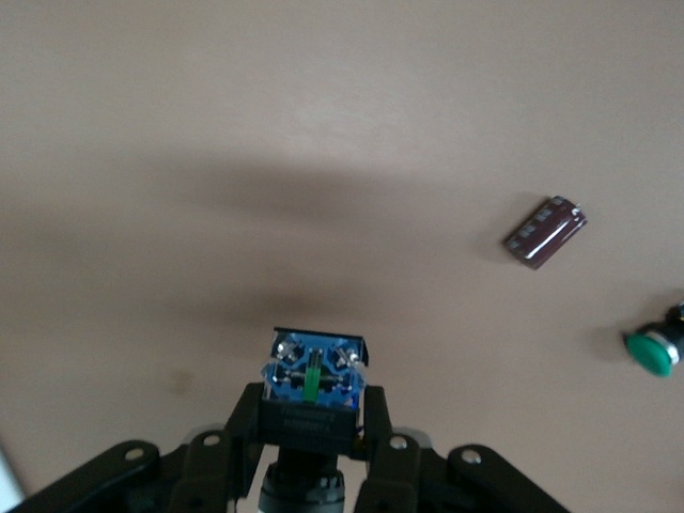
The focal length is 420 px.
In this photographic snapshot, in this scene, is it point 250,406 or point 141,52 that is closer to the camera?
point 250,406

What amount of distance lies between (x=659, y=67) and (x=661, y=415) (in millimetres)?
295

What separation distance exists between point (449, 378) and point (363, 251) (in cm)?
13.5

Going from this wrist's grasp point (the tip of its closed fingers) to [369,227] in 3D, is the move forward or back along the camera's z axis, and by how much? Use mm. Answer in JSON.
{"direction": "forward", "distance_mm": 154}

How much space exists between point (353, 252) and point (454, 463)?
0.224 m

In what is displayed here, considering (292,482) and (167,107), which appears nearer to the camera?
(292,482)

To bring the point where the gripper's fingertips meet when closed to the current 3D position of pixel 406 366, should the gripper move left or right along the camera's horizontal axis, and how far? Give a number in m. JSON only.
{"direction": "right", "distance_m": 0.063}

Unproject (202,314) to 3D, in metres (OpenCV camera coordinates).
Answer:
(-0.114, 0.045, 0.331)

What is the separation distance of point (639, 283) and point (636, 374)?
0.279 ft

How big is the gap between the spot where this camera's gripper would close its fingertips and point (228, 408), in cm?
22.0

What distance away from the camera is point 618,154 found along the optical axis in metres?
0.310

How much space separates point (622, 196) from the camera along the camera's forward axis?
0.319 metres

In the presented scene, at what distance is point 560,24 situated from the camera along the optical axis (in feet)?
0.940

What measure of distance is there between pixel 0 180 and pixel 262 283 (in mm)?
204

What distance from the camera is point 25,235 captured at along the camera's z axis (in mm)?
310

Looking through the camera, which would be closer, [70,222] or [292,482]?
[292,482]

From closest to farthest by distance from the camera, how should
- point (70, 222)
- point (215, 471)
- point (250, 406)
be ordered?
point (215, 471) < point (250, 406) < point (70, 222)

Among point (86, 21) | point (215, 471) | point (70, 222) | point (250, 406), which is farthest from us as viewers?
point (70, 222)

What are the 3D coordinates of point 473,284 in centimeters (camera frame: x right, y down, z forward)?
(10.4, 2.1, 33.3)

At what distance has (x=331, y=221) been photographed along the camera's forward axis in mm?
316

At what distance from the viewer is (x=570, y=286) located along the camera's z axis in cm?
33.6

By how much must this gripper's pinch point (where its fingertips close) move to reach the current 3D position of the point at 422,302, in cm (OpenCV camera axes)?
(7.4, -2.3, 17.1)

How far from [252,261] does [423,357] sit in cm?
16.2

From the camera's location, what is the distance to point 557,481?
385mm

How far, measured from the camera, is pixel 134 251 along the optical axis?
31.6 cm

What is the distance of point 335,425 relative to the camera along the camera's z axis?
148 mm

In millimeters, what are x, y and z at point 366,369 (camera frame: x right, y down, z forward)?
(18, 93, 348)
